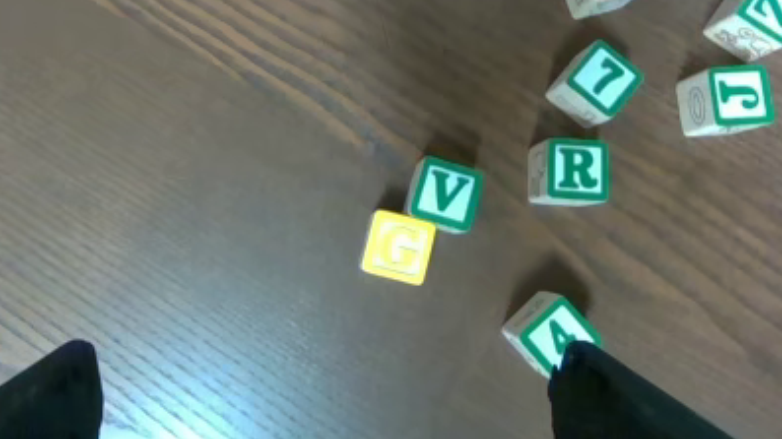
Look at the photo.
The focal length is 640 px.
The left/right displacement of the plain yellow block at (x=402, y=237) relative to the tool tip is 3.9 centimetres to the right.
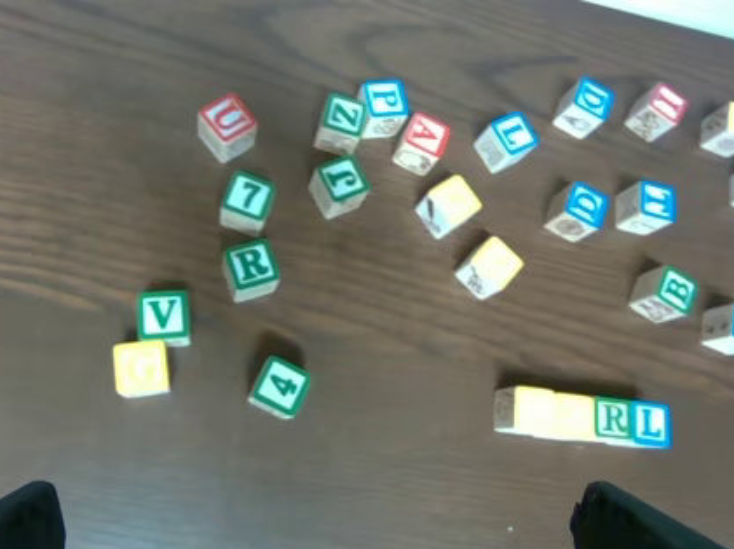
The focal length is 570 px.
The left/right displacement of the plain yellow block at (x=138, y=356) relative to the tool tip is 10.7 centimetres to the left.
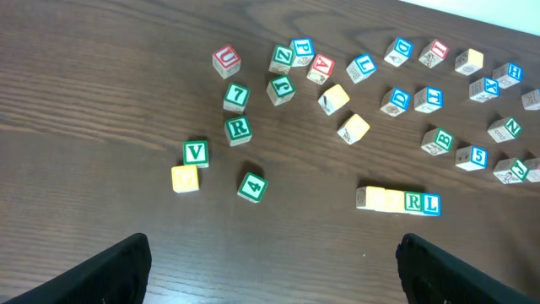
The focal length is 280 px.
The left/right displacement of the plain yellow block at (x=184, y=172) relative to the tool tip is 10.9 centimetres to the left.
